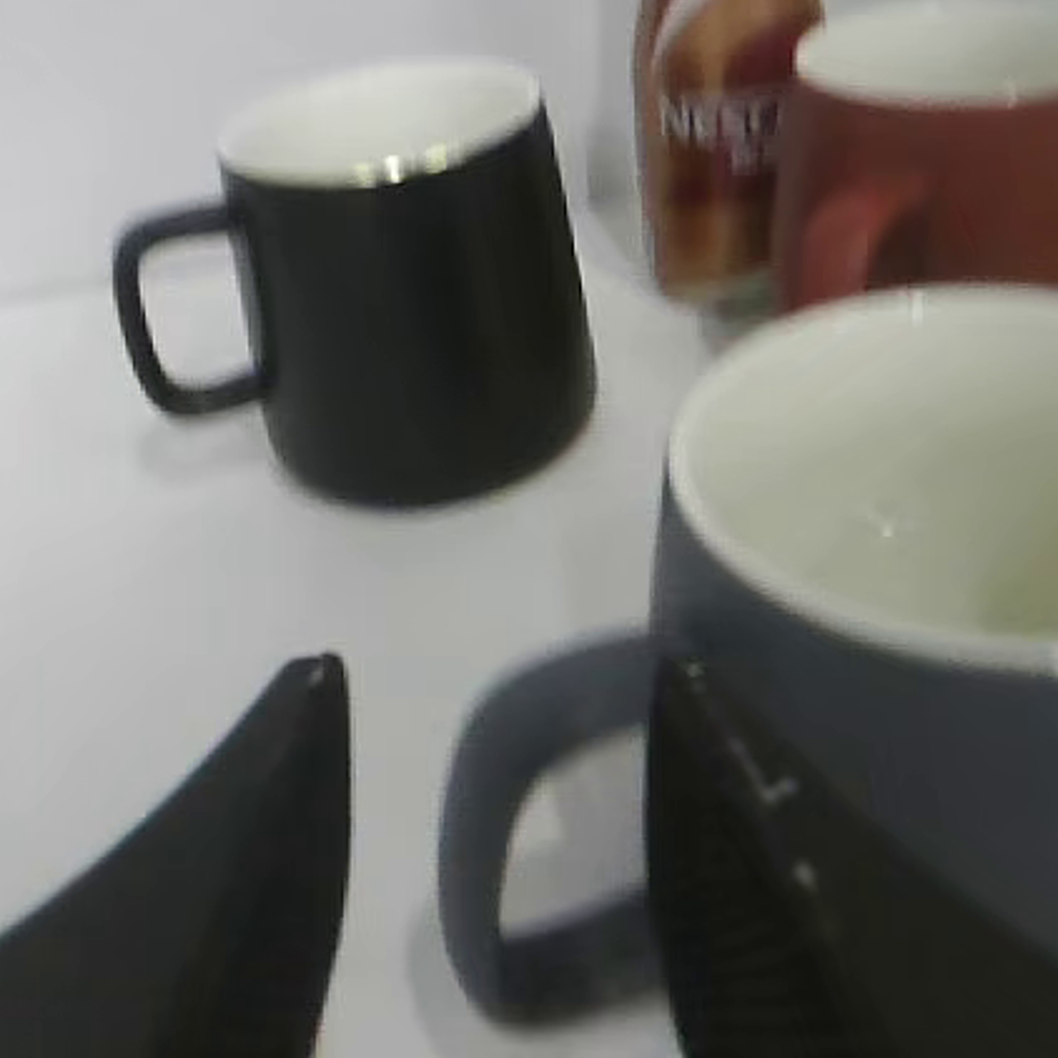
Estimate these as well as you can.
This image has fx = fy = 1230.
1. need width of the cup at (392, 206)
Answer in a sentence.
It's about 11.1 cm across.
